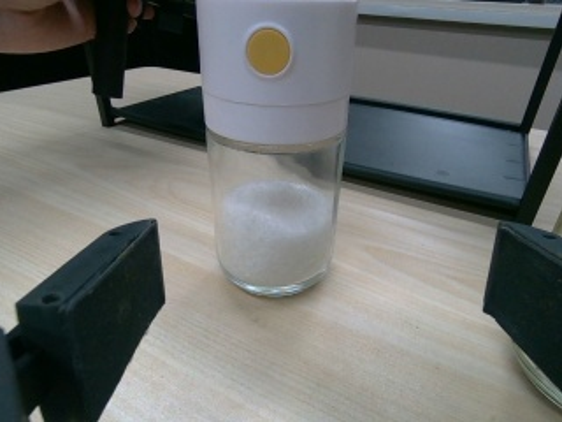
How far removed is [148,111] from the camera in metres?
0.41

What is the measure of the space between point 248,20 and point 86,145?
0.945 ft

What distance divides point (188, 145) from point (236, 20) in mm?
251

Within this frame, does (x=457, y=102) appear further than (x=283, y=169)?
Yes

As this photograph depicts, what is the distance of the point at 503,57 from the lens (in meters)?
1.35

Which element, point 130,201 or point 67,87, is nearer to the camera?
point 130,201

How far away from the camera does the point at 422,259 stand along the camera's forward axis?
21.8cm

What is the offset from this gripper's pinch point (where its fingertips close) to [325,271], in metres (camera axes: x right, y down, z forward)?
(0.012, 0.024, 0.083)

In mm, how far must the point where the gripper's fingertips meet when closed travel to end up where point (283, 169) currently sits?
44

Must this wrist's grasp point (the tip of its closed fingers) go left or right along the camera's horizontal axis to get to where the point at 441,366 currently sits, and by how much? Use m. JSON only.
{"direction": "right", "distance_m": 0.056}

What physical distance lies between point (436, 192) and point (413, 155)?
69 millimetres

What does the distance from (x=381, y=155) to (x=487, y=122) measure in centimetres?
16.2

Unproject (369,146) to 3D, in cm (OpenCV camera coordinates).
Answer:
(8.1, -5.8, 34.6)

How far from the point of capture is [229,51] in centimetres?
12.8

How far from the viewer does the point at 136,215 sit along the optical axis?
251 millimetres

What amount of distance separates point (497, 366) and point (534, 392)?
0.01 m

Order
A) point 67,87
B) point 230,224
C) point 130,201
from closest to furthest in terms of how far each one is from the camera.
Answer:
point 230,224 < point 130,201 < point 67,87

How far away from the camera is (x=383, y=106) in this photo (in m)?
0.45

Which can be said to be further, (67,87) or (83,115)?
(67,87)

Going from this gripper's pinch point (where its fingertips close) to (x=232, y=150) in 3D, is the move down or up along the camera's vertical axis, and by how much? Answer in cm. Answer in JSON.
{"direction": "up", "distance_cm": 3.0}

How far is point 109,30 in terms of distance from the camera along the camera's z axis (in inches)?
12.28

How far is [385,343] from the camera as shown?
166 mm

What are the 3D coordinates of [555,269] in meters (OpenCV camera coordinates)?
(0.054, 0.012, 0.073)

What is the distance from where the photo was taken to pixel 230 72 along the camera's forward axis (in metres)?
0.13

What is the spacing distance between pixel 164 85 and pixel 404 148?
385 mm

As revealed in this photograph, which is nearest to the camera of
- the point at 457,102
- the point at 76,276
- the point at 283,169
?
the point at 76,276

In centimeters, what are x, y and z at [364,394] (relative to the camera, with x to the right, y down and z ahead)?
(3.2, 7.0, 14.5)
